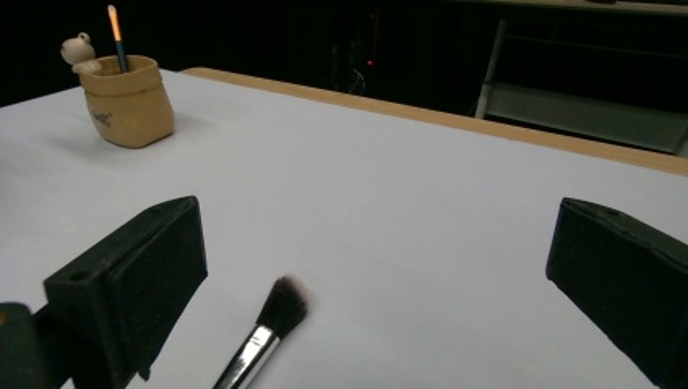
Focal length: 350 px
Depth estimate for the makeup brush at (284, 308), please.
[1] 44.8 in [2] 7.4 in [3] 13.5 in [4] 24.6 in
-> [2]
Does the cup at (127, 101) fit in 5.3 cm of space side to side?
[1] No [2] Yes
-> [1]
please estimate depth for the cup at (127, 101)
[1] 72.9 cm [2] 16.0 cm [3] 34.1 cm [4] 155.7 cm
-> [3]
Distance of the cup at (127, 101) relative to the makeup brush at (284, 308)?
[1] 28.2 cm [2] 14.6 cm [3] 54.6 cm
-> [1]
